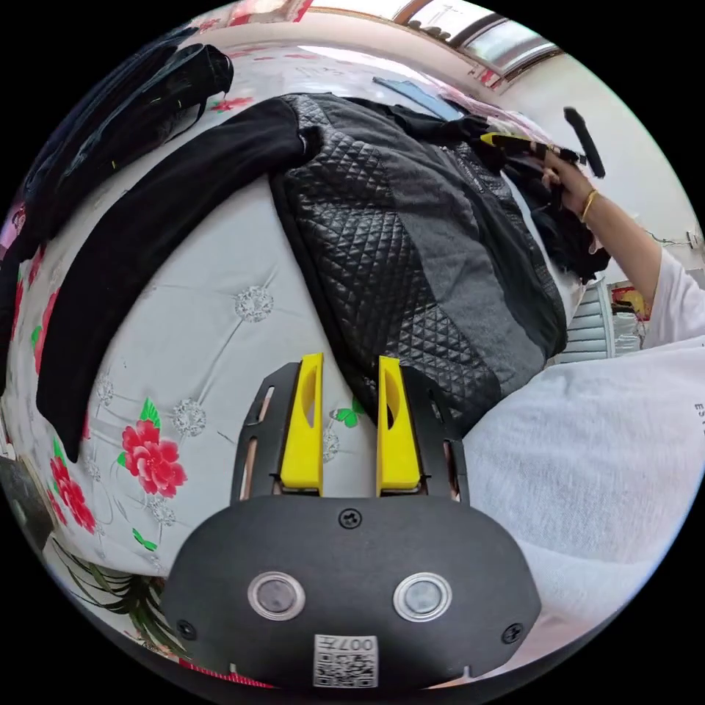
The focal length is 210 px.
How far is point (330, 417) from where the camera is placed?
0.197 meters

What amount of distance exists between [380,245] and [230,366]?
199 mm

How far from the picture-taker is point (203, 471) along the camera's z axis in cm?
15.5

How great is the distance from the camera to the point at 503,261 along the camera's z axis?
0.925ft

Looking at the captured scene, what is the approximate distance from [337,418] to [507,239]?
419mm

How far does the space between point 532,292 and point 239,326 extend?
483mm

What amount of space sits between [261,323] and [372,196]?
0.192m

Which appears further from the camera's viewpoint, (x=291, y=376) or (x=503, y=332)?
(x=503, y=332)

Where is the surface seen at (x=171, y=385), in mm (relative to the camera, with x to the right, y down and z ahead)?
(-179, 26, 153)

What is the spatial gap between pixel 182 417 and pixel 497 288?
0.444 metres

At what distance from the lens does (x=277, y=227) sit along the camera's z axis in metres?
0.192

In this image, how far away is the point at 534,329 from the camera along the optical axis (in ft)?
0.966

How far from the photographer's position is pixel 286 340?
0.629 ft

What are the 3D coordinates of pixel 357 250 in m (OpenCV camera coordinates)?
(0.003, -0.112, 0.196)

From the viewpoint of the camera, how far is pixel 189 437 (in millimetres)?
155

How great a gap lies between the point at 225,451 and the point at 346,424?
12.4cm

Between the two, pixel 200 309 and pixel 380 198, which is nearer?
pixel 200 309

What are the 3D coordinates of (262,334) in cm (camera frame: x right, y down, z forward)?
(-8.8, -2.3, 18.5)

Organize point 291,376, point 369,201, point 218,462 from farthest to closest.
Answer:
1. point 369,201
2. point 218,462
3. point 291,376

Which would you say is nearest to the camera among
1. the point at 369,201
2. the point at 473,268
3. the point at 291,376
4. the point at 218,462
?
the point at 291,376

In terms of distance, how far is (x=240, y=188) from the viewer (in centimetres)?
17.7

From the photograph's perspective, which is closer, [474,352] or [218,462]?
[218,462]

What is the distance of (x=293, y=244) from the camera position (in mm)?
193
